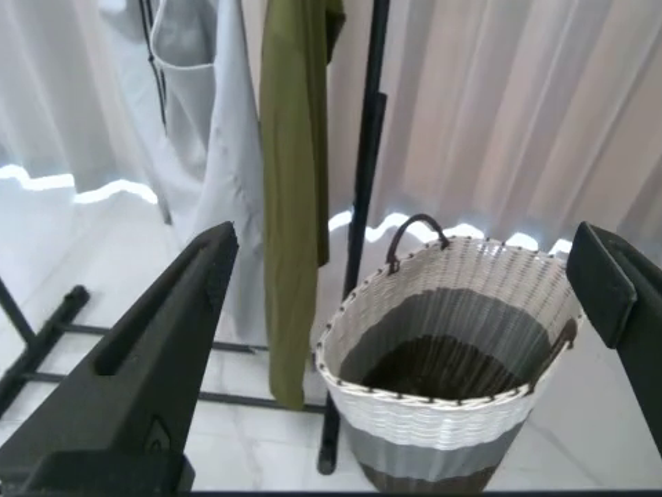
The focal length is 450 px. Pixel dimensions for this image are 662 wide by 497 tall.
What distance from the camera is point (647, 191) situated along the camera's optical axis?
1.374 metres

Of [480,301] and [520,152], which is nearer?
[480,301]

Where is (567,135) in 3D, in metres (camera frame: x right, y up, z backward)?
(0.733, 0.349, -1.311)

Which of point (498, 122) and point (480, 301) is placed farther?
point (498, 122)

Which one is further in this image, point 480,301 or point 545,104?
point 545,104

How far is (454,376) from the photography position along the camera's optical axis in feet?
3.459

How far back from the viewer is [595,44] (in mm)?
1124

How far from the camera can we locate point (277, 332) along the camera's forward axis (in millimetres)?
643

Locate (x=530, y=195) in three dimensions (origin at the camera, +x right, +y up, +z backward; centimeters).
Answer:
(69.1, 18.5, -148.2)

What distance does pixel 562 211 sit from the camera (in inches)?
57.97

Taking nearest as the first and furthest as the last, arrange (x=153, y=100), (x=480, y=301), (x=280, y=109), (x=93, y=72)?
(x=280, y=109)
(x=153, y=100)
(x=480, y=301)
(x=93, y=72)

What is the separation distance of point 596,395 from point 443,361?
46.2cm

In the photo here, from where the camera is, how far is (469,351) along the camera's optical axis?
1047mm

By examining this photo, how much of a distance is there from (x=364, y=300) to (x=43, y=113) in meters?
1.357

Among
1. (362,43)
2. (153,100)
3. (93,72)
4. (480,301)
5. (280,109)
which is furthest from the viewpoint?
(93,72)

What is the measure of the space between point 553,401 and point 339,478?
23.37 inches

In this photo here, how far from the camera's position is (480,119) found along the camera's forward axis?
1.310 meters

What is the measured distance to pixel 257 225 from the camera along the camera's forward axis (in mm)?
592

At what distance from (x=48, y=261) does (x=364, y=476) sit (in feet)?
3.534

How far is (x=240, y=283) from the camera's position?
687mm

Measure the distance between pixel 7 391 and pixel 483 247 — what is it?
3.546 ft

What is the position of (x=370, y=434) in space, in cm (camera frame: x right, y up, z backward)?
(6.4, -29.3, -70.1)

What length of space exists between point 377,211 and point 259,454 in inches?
36.34
